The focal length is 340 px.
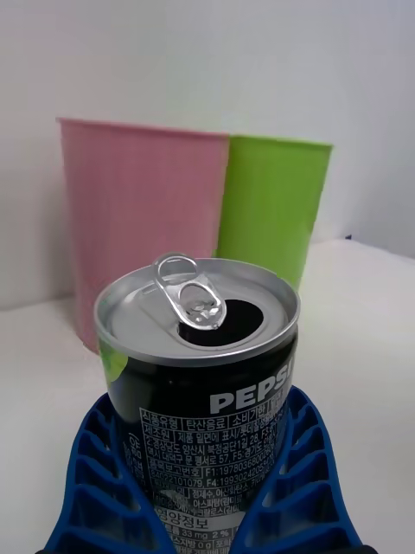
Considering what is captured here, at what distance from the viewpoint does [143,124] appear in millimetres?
424

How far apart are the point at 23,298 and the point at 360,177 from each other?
2.314ft

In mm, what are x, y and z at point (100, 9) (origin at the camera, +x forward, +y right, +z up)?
(352, -110, 281)

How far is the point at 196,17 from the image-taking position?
0.410m

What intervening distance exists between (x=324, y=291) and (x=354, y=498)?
351 mm

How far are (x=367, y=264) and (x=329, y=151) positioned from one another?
0.377 metres

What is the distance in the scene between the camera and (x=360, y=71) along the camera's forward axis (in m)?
0.612

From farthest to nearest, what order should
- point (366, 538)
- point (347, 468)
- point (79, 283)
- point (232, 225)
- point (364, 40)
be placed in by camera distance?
point (364, 40) → point (232, 225) → point (79, 283) → point (347, 468) → point (366, 538)

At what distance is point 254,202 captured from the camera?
37.4 cm

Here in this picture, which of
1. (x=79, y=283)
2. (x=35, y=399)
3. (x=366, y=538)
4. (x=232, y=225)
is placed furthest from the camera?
(x=232, y=225)

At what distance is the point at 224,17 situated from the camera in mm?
430

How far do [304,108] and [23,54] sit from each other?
426 millimetres

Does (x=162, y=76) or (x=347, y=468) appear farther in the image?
(x=162, y=76)

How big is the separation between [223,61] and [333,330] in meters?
0.384

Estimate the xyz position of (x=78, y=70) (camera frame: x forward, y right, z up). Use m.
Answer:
(0.362, -0.138, 0.224)

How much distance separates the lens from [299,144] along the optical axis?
13.73 inches

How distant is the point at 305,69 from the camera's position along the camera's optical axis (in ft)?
1.762

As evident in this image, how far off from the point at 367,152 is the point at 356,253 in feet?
0.710

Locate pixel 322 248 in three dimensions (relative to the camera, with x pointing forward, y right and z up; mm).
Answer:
(752, 257, 66)

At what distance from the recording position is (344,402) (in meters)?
0.315

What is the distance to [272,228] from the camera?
0.387 m
